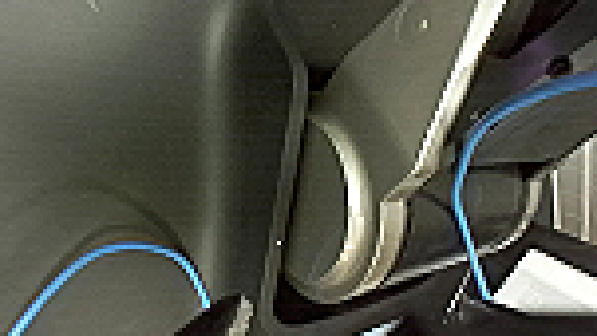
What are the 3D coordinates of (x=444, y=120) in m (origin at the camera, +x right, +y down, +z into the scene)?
(0.062, -0.020, 0.152)

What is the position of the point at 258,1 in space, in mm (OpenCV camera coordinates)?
(-22, -92, 196)

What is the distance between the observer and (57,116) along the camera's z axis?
6.50 inches

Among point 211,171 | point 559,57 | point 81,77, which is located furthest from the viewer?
point 211,171

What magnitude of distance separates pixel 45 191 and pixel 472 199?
0.23 m

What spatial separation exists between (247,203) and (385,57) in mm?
111

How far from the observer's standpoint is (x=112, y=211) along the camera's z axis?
7.32 inches

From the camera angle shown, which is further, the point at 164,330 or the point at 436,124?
the point at 164,330

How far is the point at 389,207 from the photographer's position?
0.17m

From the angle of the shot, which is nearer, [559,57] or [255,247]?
[559,57]

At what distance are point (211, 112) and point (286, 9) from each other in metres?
0.11

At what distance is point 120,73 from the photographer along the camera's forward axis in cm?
17.6

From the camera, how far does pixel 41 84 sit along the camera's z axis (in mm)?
159

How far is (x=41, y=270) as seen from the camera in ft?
0.56

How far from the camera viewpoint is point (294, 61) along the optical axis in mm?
187

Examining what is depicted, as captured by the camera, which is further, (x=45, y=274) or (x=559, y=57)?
(x=45, y=274)

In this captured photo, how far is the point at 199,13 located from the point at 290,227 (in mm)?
131

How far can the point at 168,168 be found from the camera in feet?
0.65

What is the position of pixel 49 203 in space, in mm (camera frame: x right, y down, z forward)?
(-121, 17, 169)

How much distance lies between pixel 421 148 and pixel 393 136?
0.01 meters

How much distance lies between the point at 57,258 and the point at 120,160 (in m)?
0.06

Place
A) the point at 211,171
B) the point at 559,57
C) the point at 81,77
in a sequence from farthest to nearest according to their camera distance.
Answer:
the point at 211,171
the point at 81,77
the point at 559,57

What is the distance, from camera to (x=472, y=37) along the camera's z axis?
145 mm
